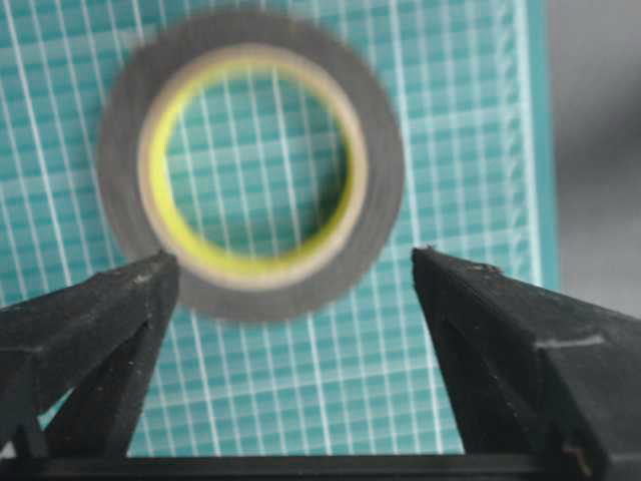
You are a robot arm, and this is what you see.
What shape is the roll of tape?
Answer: A round ring
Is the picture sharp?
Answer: No, it's rather blurry
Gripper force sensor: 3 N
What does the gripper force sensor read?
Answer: The gripper force sensor reads 3 N.
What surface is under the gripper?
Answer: A teal mat with white grid lines
I'd like to know the distance between the spot near (250,281) and the green cutting mat near (460,120). (in centimeters) Answer in JSON.
Answer: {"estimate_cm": 10.8}
